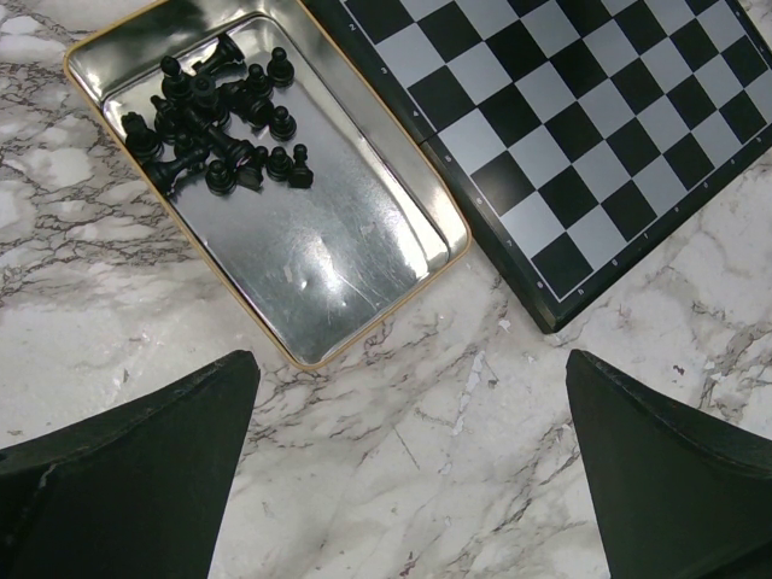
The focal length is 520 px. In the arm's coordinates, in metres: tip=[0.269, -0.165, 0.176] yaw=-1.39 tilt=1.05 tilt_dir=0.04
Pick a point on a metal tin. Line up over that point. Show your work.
Metal tin: at (326, 252)
Going straight down, the gripper lands at: (354, 373)
Error right in the image ≈ -0.019 m
Error up in the image ≈ 0.070 m
Image right, in the arm's axes = (cos(yaw), sin(yaw)) = (cos(-1.39), sin(-1.39)) = (0.180, -0.984)
Image up, in the arm's axes = (-sin(yaw), cos(yaw)) = (0.984, 0.180)
Move = error right × image right + error up × image up = -0.019 × (0.180, -0.984) + 0.070 × (0.984, 0.180) = (0.065, 0.031) m
New position = tip + move = (0.269, -0.165) + (0.065, 0.031) = (0.334, -0.134) m
Length of the move = √(0.065² + 0.031²) = 0.072 m
Lined up to begin with (within 0.02 m)? 0.072 ≥ 0.02, so no
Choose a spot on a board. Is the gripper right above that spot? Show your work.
Board: at (589, 111)
Going straight down, the gripper lands at: (354, 373)
Error right in the image ≈ 0.147 m
Error up in the image ≈ 0.171 m
Image right, in the arm's axes = (cos(yaw), sin(yaw)) = (cos(-1.39), sin(-1.39)) = (0.180, -0.984)
Image up, in the arm's axes = (-sin(yaw), cos(yaw)) = (0.984, 0.180)
Move = error right × image right + error up × image up = 0.147 × (0.180, -0.984) + 0.171 × (0.984, 0.180) = (0.195, -0.114) m
New position = tip + move = (0.269, -0.165) + (0.195, -0.114) = (0.464, -0.279) m
Length of the move = √(0.195² + (-0.114)²) = 0.226 m
Lined up (within 0.02 m)? 0.226 ≥ 0.02, so no
